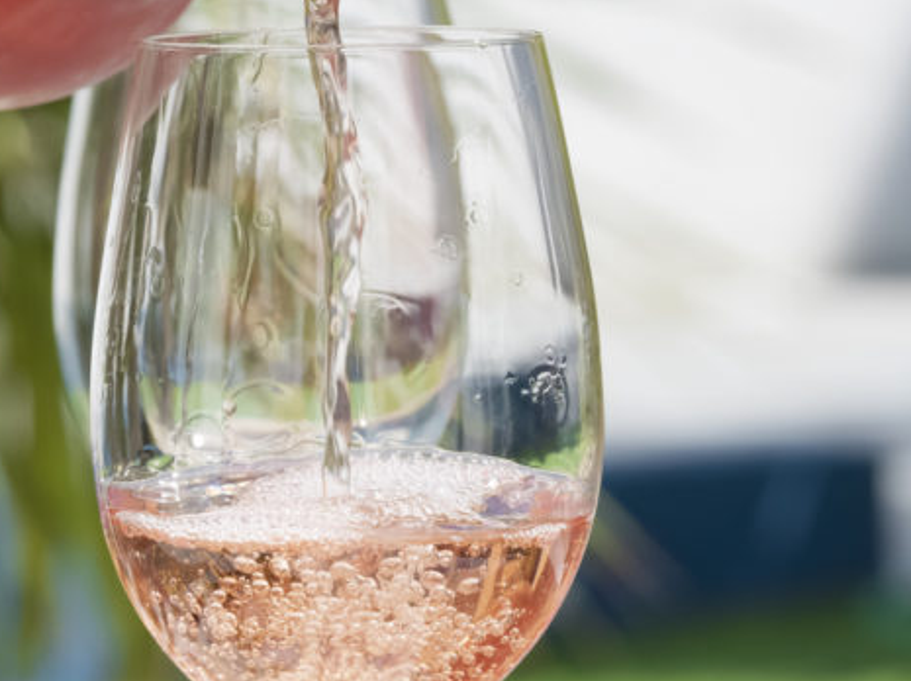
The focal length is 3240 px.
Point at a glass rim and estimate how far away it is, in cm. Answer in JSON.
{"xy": [349, 42], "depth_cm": 50.6}
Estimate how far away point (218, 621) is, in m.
0.519
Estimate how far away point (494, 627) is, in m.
0.519
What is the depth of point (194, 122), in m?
0.519
